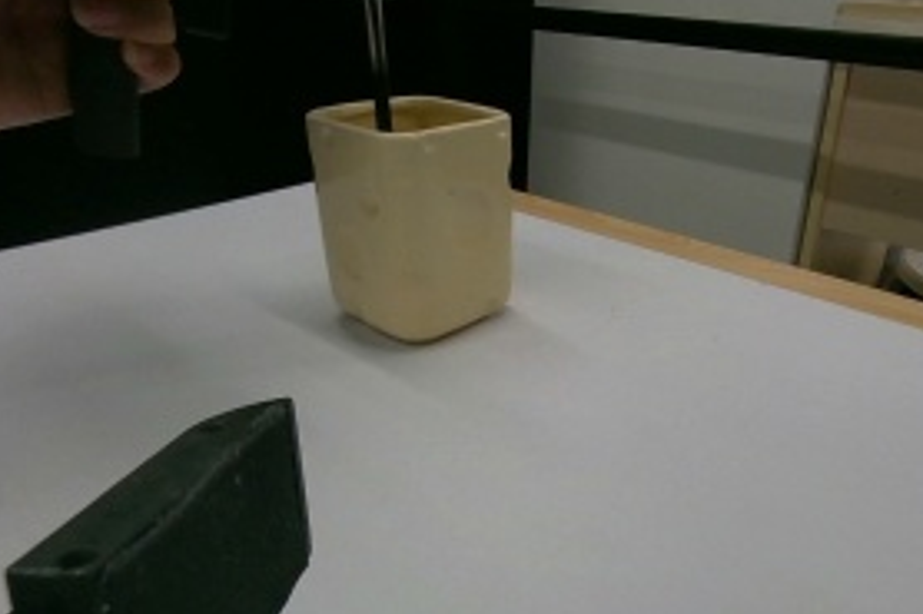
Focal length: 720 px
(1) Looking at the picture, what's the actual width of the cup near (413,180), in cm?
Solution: 9.7 centimetres
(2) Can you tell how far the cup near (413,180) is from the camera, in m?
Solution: 0.329 metres
